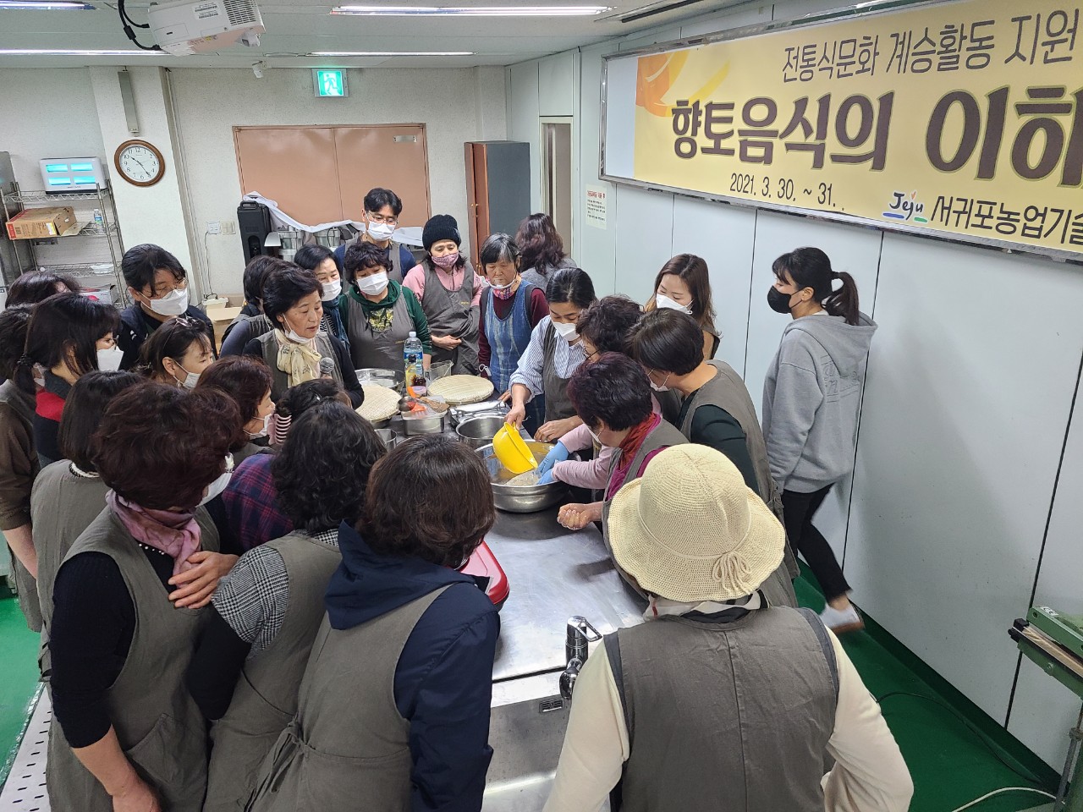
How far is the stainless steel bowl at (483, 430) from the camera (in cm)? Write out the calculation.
Edges: (458, 437), (504, 421)
Physical size ≈ 18.7 cm
Size in pixels = sqrt((504 - 458)^2 + (437 - 421)^2) = 49 px
Focal length ≈ 810 px
Depth = focal length * physical size / size in pixels = 810 * 18.7 / 49 = 309.1 cm
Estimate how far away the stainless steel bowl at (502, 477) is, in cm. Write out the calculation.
Edges: (476, 449), (567, 493)
Physical size ≈ 33.9 cm
Size in pixels = sqrt((567 - 476)^2 + (493 - 449)^2) = 101 px
Depth = focal length * physical size / size in pixels = 810 * 33.9 / 101 = 271.9 cm
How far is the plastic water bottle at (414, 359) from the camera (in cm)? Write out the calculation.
Edges: (412, 330), (415, 394)
Physical size ≈ 30.1 cm
Size in pixels = sqrt((415 - 412)^2 + (394 - 330)^2) = 64 px
Depth = focal length * physical size / size in pixels = 810 * 30.1 / 64 = 381.0 cm
